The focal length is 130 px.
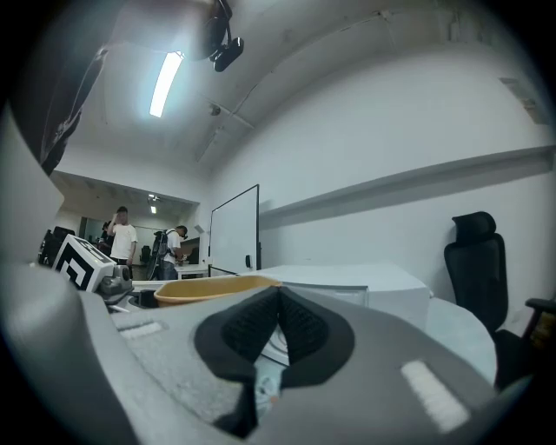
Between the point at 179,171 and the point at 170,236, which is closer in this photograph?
the point at 170,236

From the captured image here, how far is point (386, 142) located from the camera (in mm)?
681

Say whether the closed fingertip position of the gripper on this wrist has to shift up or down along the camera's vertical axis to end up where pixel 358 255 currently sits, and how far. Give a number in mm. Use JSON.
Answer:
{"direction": "down", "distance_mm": 210}

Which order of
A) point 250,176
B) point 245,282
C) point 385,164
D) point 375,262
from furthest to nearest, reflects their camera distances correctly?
point 250,176 > point 375,262 > point 385,164 > point 245,282

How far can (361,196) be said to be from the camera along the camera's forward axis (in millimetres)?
909

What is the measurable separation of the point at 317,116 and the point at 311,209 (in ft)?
3.175

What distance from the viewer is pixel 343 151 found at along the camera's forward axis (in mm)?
902

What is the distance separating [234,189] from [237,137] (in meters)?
1.087

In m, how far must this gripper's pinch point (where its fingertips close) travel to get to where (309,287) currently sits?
0.188

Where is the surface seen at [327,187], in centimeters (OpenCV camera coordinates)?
(38.4, -26.2, 96.9)

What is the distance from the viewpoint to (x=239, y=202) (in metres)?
1.496

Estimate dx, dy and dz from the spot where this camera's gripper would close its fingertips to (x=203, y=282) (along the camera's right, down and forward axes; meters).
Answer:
(-0.129, 0.061, 0.102)

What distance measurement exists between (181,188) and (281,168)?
244.7cm

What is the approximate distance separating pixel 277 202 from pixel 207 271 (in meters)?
1.792

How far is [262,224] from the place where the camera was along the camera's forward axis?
164.0 cm

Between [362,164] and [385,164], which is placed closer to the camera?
[385,164]

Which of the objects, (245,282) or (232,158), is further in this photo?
(232,158)

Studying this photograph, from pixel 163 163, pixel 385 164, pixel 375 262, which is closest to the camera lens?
pixel 385 164

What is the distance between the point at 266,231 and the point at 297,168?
2.668 ft

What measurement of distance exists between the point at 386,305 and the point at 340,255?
0.898 meters

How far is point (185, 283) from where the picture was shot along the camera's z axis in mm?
186

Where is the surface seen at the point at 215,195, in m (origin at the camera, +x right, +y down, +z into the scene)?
(-1.332, -0.546, 2.594)

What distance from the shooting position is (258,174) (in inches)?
63.72

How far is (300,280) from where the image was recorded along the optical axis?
0.957 ft

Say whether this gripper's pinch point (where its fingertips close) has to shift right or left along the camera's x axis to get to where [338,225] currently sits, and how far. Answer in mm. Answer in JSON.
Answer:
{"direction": "right", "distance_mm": 501}

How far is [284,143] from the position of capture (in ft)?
4.529

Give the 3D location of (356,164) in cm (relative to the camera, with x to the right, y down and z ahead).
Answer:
(57.2, -40.8, 82.6)
